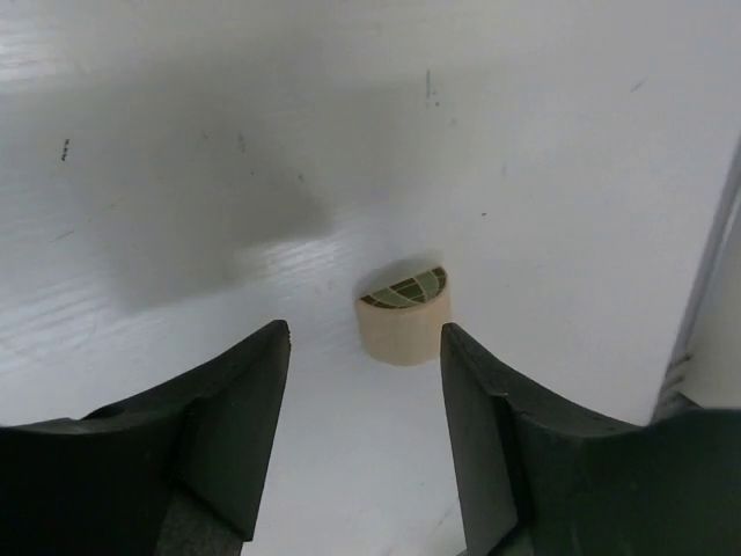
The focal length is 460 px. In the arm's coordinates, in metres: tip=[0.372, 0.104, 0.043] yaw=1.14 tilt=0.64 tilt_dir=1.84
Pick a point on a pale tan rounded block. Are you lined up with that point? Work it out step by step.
Pale tan rounded block: at (400, 336)
Where the gripper would land if it went straight down: (318, 285)
Offset right in the picture ~ 0.027 m
Offset up in the picture ~ -0.024 m
Picture right, in the arm's axes = (cos(yaw), sin(yaw)) = (cos(1.14), sin(1.14)) = (0.418, 0.909)
Picture up, in the arm's axes = (-sin(yaw), cos(yaw)) = (-0.909, 0.418)
Move = offset right * picture right + offset up * picture up = 0.027 * (0.418, 0.909) + (-0.024) * (-0.909, 0.418) = (0.033, 0.015) m
Target = tip + move = (0.372, 0.104) + (0.033, 0.015) = (0.405, 0.119) m
Distance to move = sqrt(0.033**2 + 0.015**2) = 0.036 m
Lined up (within 0.02 m)? 0.036 >= 0.02, so no
